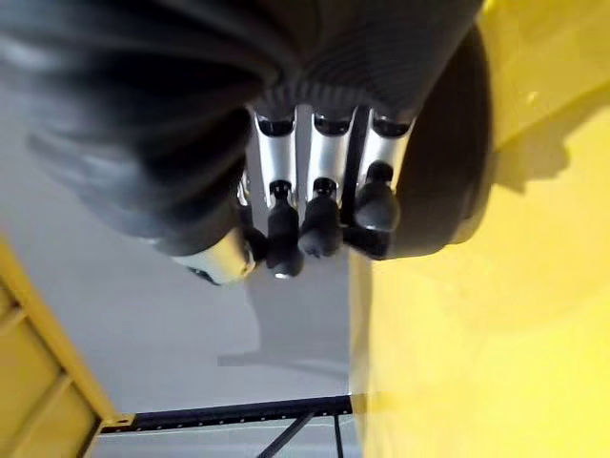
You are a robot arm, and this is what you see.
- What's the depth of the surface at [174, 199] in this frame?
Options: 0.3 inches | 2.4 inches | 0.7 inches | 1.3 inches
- 2.4 inches
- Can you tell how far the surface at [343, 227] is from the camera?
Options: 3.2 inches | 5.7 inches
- 5.7 inches
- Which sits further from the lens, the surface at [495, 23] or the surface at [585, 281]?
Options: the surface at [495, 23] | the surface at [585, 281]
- the surface at [495, 23]
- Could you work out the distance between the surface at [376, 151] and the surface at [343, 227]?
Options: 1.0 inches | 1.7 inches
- 1.7 inches
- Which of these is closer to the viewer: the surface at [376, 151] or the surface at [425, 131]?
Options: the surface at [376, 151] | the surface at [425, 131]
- the surface at [376, 151]
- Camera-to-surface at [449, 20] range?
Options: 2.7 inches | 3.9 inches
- 2.7 inches
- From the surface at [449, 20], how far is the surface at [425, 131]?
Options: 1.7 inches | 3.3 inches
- 3.3 inches
